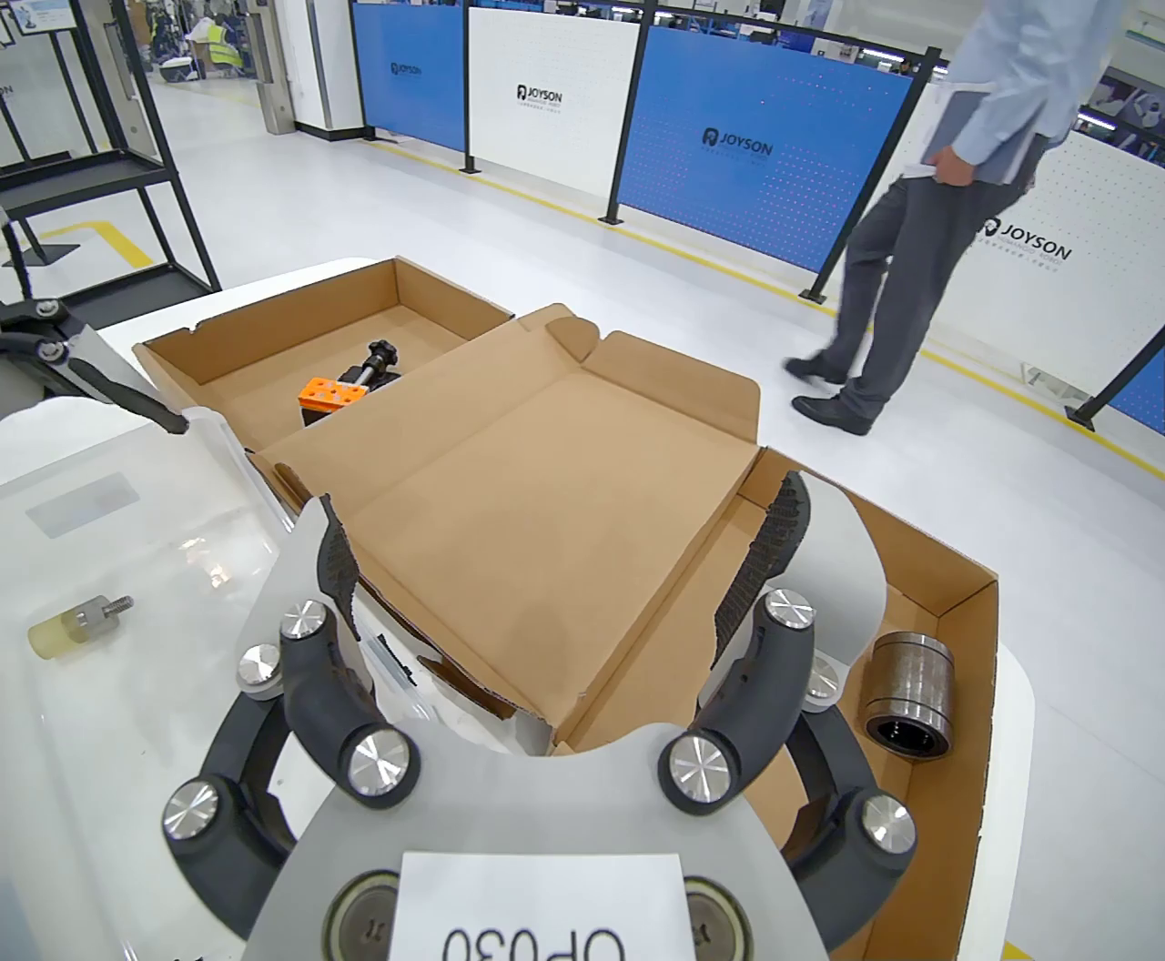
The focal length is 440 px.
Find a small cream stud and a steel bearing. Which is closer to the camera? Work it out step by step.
Small cream stud: at (78, 623), depth: about 29.9 cm
Steel bearing: at (907, 697), depth: about 27.1 cm
Comparison: 27.1 < 29.9
Closer: steel bearing
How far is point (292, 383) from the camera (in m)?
0.488
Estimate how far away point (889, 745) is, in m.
0.288
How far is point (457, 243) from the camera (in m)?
2.452
